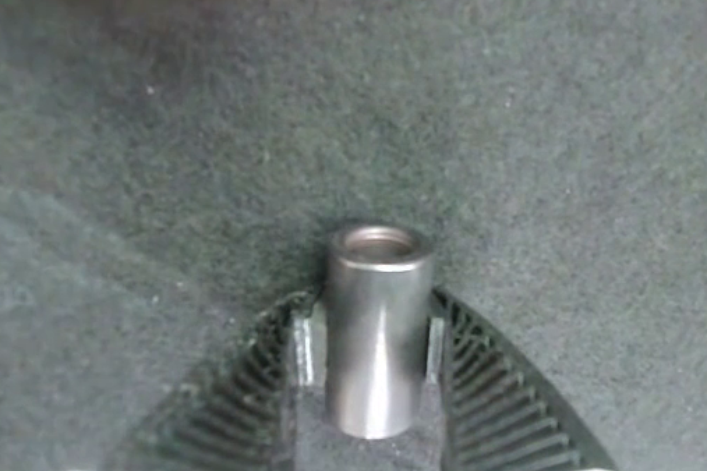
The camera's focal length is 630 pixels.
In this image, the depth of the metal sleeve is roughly 10.8 cm.
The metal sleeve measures 1.8 cm across.
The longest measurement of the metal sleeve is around 3.9 cm.
